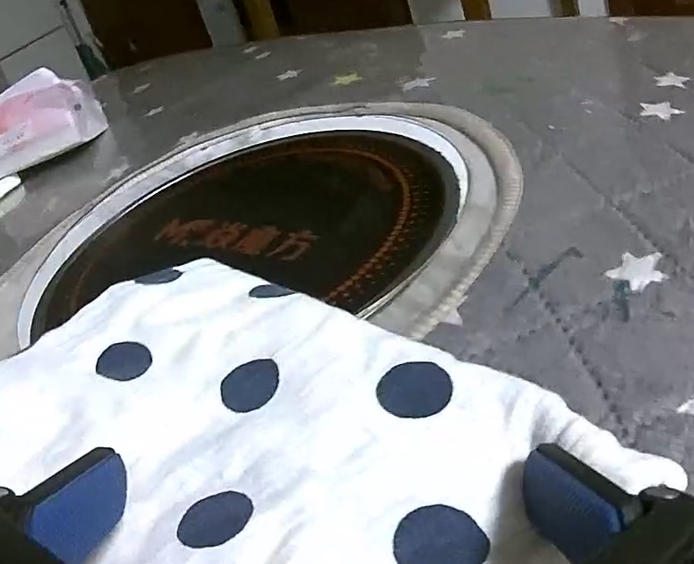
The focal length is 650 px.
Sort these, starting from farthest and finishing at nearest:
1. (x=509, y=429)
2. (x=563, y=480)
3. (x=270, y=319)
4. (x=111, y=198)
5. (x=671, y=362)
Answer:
(x=111, y=198), (x=270, y=319), (x=671, y=362), (x=509, y=429), (x=563, y=480)

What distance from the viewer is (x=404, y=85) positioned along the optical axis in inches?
17.44

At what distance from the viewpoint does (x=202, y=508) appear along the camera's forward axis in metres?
0.15

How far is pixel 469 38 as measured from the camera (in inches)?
19.53

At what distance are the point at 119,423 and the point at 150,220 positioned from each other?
8.82 inches

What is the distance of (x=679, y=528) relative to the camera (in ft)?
0.26

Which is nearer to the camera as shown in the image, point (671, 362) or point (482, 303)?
point (671, 362)

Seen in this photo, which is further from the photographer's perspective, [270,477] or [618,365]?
[618,365]

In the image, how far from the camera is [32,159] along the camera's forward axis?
1.740 feet

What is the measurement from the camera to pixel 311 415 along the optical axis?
0.18m

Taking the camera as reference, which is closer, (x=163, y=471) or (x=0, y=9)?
(x=163, y=471)

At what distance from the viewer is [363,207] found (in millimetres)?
322

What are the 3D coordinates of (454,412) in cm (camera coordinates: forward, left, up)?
(16.4, -2.8, -3.4)

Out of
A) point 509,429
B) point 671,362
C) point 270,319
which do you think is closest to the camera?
point 509,429

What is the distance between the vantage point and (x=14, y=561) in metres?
0.07

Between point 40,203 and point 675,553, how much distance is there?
511mm

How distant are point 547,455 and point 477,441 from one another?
0.113 feet

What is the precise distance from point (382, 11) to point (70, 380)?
101.41 inches

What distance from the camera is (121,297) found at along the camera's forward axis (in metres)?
0.24

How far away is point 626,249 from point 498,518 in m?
0.14

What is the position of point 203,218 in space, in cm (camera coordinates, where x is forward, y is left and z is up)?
(36.7, 8.2, 3.6)

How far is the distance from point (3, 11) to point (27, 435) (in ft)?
11.53

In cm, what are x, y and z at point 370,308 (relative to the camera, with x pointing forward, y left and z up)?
(25.3, -0.9, -1.0)
